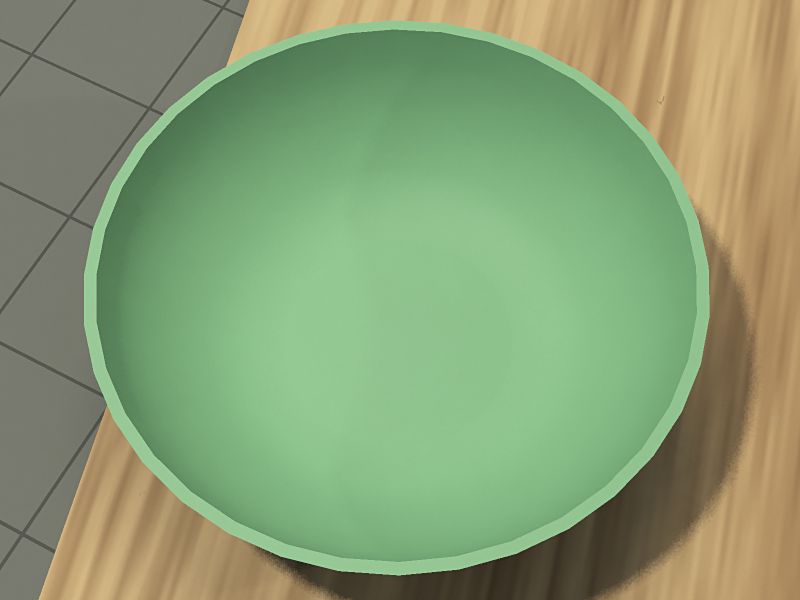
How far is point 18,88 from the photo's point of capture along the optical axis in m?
0.44

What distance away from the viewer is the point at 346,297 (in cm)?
39.7

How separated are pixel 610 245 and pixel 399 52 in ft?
0.25

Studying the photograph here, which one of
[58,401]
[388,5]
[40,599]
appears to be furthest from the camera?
[388,5]

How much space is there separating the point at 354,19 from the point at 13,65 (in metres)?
0.10

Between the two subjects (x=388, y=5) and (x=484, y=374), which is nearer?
(x=484, y=374)

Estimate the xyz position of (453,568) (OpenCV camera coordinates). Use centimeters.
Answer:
(1.2, 5.8, 32.4)

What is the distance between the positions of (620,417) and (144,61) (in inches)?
7.10

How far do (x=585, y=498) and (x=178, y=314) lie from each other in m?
0.12

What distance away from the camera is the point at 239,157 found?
1.301ft

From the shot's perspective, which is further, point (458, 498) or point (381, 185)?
point (381, 185)

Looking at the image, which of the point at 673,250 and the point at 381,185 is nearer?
the point at 673,250

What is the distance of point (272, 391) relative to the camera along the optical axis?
1.262 feet

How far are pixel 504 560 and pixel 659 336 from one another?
6.7 cm

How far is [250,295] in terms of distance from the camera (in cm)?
39.7

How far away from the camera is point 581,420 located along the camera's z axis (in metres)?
0.37

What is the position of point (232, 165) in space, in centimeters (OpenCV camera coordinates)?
(-4.4, -3.6, 39.6)

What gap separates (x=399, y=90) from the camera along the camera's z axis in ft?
1.32

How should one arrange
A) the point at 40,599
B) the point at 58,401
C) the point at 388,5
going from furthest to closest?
1. the point at 388,5
2. the point at 58,401
3. the point at 40,599

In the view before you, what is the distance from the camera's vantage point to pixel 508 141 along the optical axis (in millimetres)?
401

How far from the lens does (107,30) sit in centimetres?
44.5

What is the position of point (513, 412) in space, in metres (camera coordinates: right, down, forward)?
(0.029, 0.029, 0.381)

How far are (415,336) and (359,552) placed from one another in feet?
0.23
